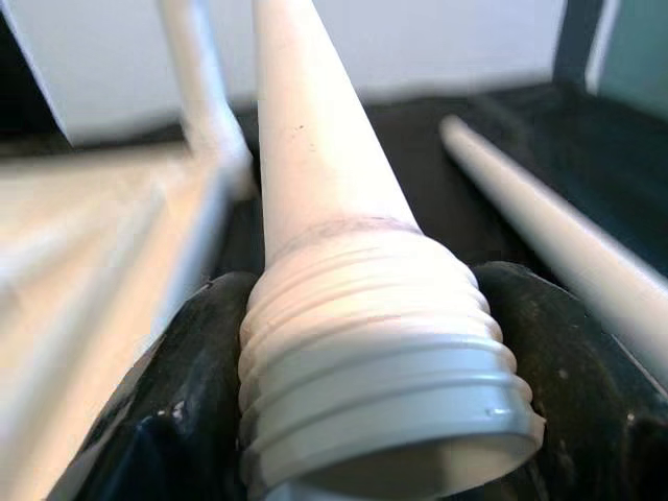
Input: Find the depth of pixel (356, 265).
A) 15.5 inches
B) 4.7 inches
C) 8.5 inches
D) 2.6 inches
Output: D
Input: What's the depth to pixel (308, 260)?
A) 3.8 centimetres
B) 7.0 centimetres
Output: B
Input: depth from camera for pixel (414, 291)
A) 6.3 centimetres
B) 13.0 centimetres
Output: A
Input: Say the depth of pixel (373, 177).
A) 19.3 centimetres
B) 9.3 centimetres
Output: B
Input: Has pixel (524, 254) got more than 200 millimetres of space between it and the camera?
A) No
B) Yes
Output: B
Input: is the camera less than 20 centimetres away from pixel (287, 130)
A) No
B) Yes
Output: B
